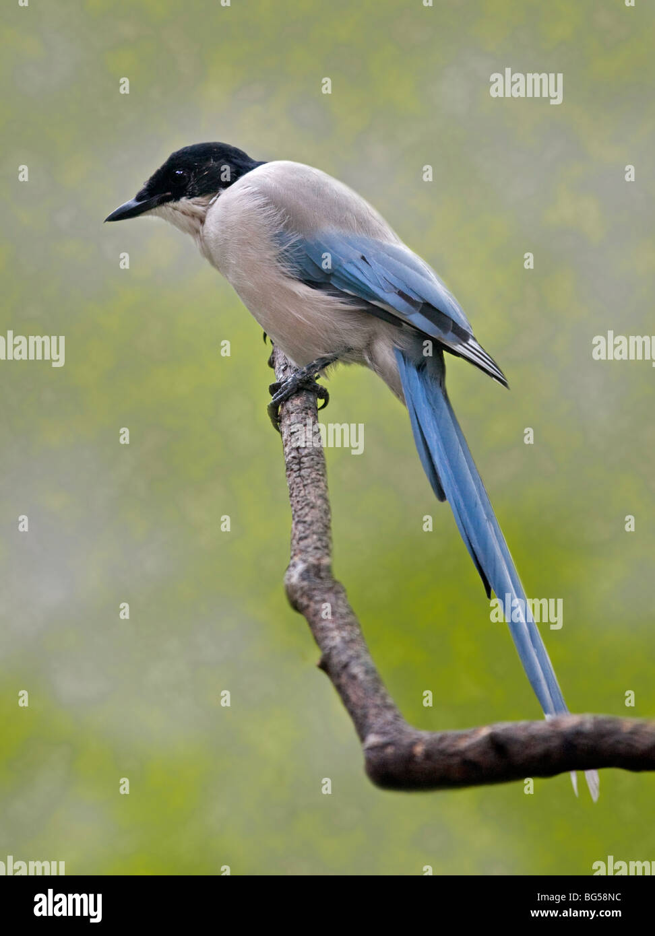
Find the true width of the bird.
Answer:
Approximately 3.2 inches
